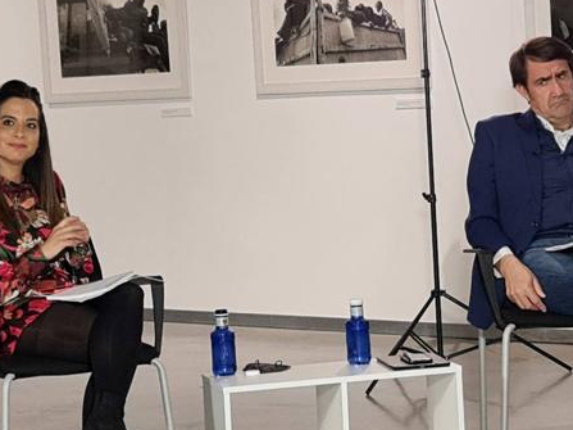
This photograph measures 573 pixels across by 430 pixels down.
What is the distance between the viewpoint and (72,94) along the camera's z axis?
8.44 metres

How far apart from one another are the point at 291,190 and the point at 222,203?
0.45 metres

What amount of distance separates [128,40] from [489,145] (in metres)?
3.46

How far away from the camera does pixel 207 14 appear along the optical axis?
7.94 meters

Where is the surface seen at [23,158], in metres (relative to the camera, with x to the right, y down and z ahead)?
(-0.85, -0.18, 5.02)

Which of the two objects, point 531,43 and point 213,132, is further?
point 213,132

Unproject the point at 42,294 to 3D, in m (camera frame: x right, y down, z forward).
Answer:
(-0.76, 0.25, 4.82)

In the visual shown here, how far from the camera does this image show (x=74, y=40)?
8.43 meters

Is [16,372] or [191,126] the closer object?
[16,372]

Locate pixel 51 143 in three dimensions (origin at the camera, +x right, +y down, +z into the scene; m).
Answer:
(-1.30, -0.40, 8.54)

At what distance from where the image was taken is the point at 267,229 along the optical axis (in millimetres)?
7849

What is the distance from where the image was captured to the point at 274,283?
7.86 m

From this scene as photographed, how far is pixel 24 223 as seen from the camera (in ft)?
16.4

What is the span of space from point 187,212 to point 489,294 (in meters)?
3.48

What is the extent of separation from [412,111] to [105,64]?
1937mm

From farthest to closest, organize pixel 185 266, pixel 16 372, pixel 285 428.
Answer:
pixel 185 266 > pixel 285 428 > pixel 16 372

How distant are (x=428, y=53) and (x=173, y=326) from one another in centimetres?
210

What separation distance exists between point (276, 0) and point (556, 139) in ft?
9.04

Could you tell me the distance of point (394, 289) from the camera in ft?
24.3

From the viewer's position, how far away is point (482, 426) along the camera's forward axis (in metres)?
5.10

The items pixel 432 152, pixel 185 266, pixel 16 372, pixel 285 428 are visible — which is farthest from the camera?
pixel 185 266

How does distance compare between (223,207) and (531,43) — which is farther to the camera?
(223,207)

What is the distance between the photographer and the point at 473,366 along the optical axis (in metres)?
6.53
